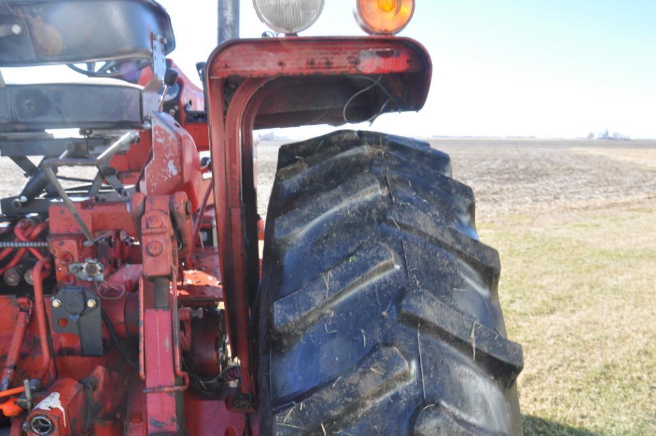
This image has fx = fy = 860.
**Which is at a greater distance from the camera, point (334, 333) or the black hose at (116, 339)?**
The black hose at (116, 339)

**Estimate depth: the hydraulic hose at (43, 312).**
161.9 cm

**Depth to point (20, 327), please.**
164.5 cm

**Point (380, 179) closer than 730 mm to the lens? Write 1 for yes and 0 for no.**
0

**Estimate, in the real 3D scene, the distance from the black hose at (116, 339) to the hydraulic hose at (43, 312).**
14.7 cm

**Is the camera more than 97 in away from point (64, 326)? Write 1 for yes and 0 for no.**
0

